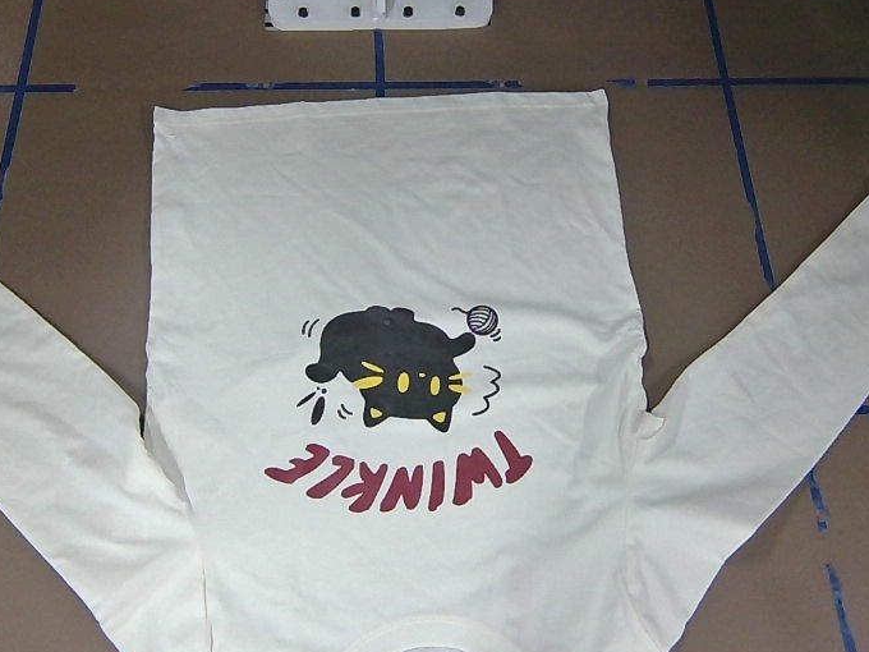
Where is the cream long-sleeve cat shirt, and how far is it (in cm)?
(407, 478), 81.1 cm
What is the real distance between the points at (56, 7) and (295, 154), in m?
0.34
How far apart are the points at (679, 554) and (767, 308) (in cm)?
27.1
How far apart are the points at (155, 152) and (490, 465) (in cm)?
48.6
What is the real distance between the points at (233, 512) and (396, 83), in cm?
50.5
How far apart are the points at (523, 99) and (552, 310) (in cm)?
26.4
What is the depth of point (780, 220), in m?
0.96
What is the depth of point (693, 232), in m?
0.94
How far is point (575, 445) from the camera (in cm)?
82.5
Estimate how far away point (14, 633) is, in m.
0.75
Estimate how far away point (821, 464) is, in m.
0.84
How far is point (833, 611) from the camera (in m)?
0.78
